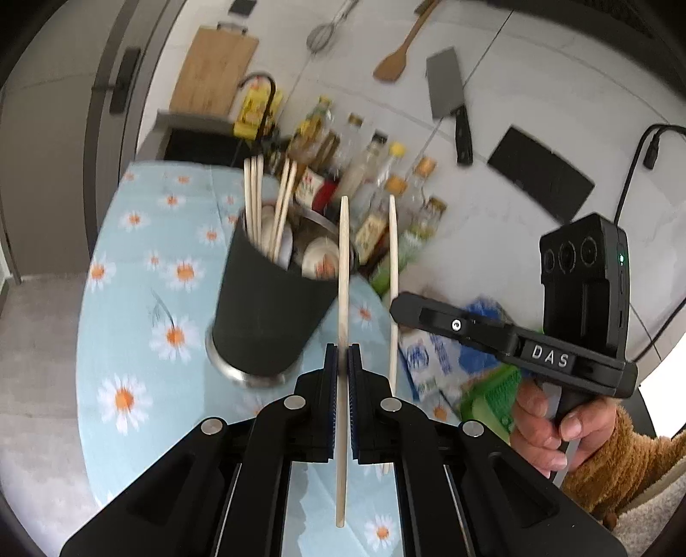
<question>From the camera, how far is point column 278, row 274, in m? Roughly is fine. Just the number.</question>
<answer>0.17</answer>
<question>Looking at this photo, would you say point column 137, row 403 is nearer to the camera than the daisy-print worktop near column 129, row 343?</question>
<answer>Yes</answer>
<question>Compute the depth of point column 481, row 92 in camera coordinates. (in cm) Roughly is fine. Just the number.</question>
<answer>34</answer>
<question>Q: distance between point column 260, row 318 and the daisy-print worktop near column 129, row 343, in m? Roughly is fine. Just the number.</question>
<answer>0.17</answer>
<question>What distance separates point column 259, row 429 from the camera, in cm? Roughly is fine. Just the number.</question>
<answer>7</answer>
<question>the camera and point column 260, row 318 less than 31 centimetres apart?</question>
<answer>Yes</answer>
